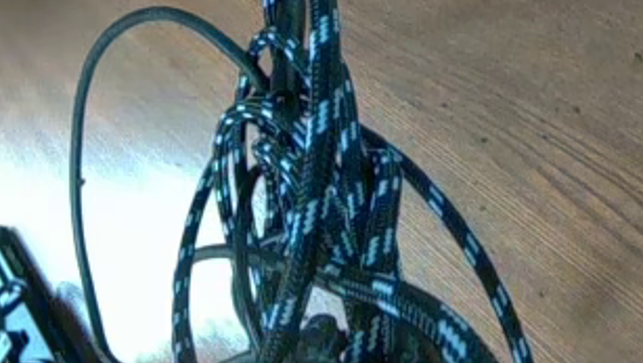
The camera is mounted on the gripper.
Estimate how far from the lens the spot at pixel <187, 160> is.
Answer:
Roughly 56.1 centimetres.
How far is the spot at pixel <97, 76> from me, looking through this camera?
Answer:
65.6 centimetres or so.
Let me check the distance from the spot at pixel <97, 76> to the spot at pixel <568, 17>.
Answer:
44.6 centimetres or so.
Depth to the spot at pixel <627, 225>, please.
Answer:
35.4 centimetres.
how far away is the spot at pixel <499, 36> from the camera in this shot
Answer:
Approximately 41.8 centimetres.
